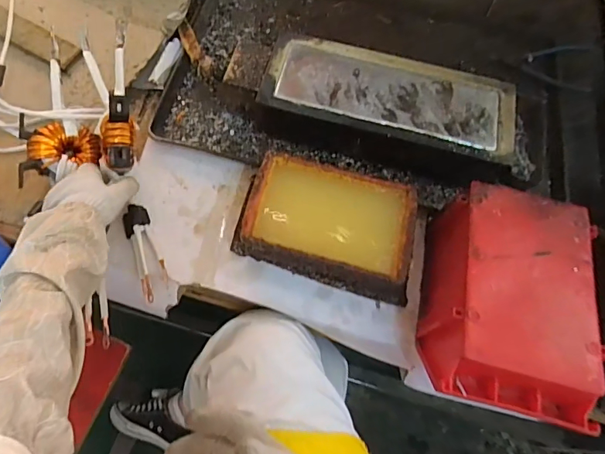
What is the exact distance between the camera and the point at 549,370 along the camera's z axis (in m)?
0.475

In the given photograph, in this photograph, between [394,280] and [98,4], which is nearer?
[394,280]

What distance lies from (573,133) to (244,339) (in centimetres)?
60.2

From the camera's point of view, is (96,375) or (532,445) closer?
(96,375)

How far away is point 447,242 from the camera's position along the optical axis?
1.851 ft

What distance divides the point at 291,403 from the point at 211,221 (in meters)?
0.251

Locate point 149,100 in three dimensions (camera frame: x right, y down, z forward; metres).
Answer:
(-0.248, -0.205, 0.688)

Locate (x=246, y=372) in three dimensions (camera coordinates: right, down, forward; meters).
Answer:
(-0.063, 0.153, 0.486)

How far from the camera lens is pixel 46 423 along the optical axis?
31.2cm

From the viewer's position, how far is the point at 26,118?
0.586 metres

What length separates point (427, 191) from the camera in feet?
2.142

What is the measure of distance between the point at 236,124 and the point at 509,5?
57.1cm

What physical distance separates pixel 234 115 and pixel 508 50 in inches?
18.51

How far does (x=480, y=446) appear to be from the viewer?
4.239 ft

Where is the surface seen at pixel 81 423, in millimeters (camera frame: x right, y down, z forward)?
(-274, 241, 543)

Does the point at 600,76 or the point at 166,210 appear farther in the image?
the point at 600,76

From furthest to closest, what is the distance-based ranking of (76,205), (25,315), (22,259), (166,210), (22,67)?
(22,67) → (166,210) → (76,205) → (22,259) → (25,315)

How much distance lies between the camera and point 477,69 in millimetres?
751

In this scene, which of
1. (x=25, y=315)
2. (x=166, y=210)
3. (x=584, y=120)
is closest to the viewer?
(x=25, y=315)

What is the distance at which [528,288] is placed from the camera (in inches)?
19.89

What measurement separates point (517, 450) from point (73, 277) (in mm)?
1304

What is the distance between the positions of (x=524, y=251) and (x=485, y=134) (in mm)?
179

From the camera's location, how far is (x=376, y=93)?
619mm
